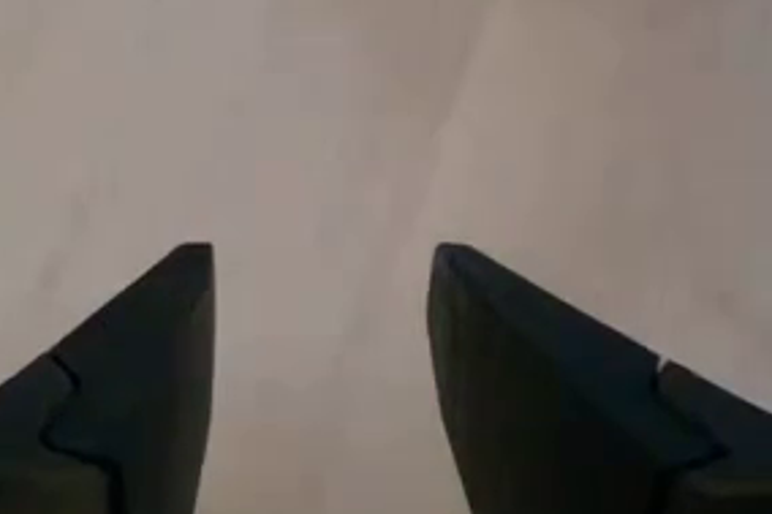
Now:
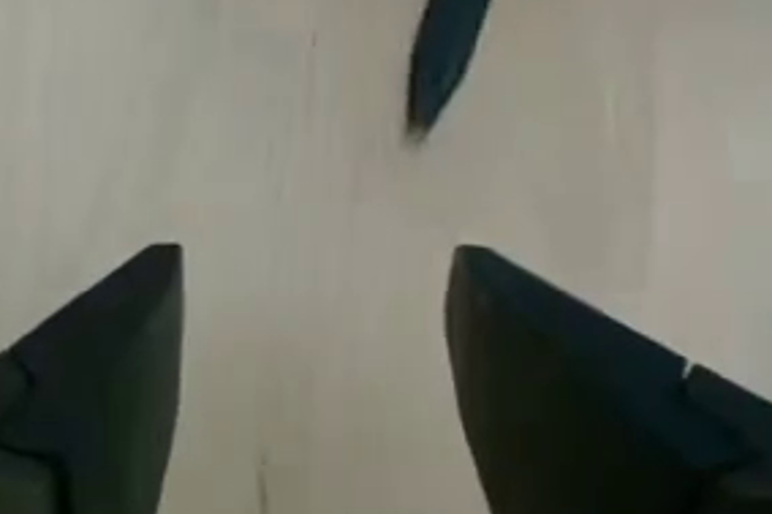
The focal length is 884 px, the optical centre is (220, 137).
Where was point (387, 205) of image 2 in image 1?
[227, 12]
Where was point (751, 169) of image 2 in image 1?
[579, 22]
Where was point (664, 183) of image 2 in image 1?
[485, 24]
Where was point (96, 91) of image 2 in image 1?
out of view
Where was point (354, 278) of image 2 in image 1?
[185, 60]
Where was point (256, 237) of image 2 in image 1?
[116, 23]
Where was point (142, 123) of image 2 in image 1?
out of view
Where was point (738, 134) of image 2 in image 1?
out of view
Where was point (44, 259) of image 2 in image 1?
out of view
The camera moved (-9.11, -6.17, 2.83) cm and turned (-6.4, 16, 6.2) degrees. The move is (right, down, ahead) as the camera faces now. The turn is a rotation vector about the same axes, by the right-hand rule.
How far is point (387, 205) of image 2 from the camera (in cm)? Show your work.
Same point in image 1: (227, 12)
Lens distortion: small
With the camera's turn undone = (227, 12) rotated by (6.4, -16, -6.2) degrees = (-49, -85)
Disparity in x = -49 - 387 = -436 px
Pixels from centre = -49 - 220 = -269 px
Depth = (focal length * move right - pixels from centre * move ahead) / disparity = (884 * (-9.11) - (-269) * 2.83) / (-436) = (-8053.24 - (-761.27)) / (-436) = -7291.97 / (-436) = 16.7 cm
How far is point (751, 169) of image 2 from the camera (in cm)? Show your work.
Same point in image 1: (579, 22)
Lens distortion: small
With the camera's turn undone = (579, 22) rotated by (6.4, -16, -6.2) degrees = (301, -93)
Disparity in x = 301 - 751 = -450 px
Pixels from centre = 301 - 220 = 81 px
Depth = (focal length * move right - pixels from centre * move ahead) / disparity = (884 * (-9.11) - 81 * 2.83) / (-450) = (-8053.24 - 229.23) / (-450) = -8282.47 / (-450) = 18.4 cm
